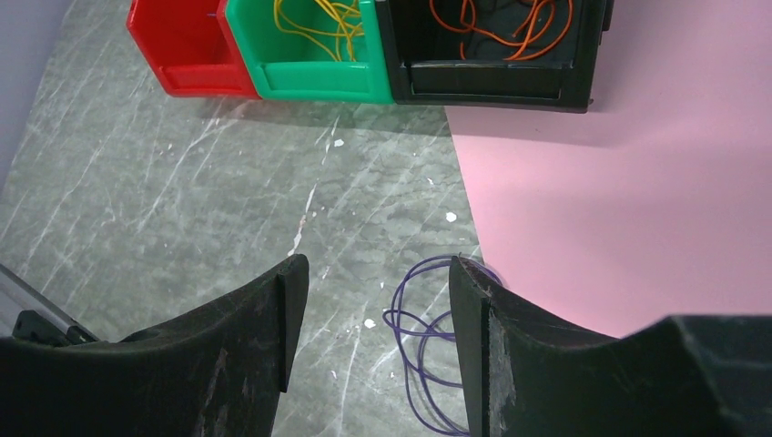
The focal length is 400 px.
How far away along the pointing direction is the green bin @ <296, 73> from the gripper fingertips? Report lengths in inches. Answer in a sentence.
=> The green bin @ <296, 73> lies ahead of the gripper tips, along the gripper axis, by 7.2 inches.
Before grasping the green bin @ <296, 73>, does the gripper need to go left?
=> yes
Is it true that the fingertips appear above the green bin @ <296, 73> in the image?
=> No.
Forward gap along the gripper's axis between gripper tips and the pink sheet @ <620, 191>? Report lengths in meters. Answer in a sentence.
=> The along-axis distance from the fingertips to the pink sheet @ <620, 191> works out to 0.077 meters.
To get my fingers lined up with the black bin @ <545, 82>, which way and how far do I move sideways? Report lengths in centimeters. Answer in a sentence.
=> Seen from the wrist camera, the black bin @ <545, 82> is offset from the fingertips by 9.0 centimeters to the right.
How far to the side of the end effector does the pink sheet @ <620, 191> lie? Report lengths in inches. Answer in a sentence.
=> Measured left/right from the fingertips, the pink sheet @ <620, 191> sits 5.4 inches to the right.
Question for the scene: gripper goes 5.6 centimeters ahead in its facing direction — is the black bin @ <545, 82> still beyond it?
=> yes
